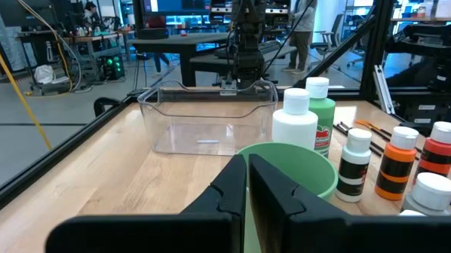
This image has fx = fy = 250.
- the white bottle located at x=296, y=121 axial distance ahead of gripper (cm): 14.7
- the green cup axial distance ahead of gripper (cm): 9.6
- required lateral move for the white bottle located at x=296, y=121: right
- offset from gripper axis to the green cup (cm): 6.9 right, 6.2 down
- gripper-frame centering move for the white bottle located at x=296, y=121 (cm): 6.8 right, 3.5 down
